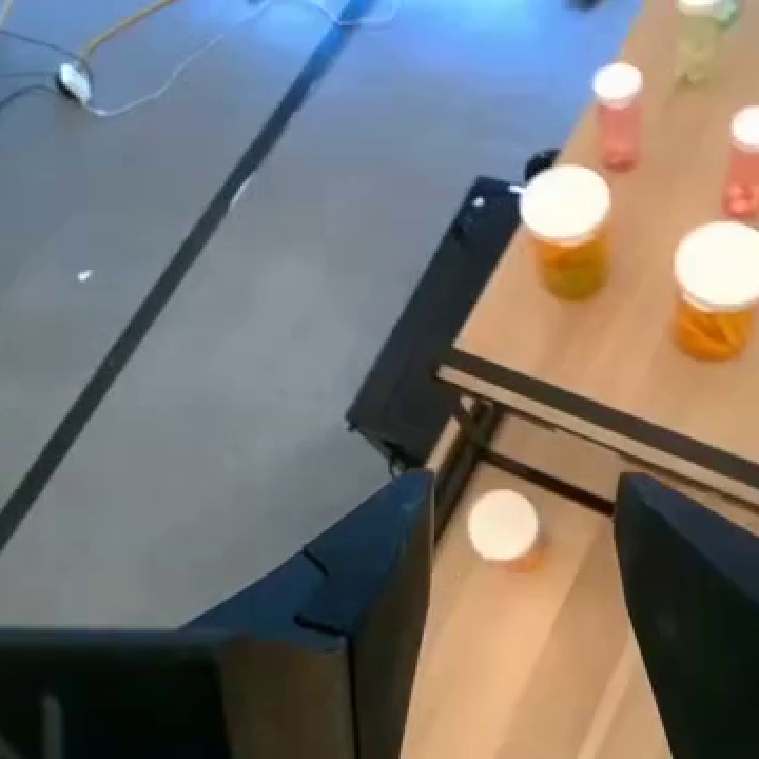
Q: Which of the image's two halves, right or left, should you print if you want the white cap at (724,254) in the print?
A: Right
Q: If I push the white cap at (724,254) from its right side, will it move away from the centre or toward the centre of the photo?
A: Toward the centre
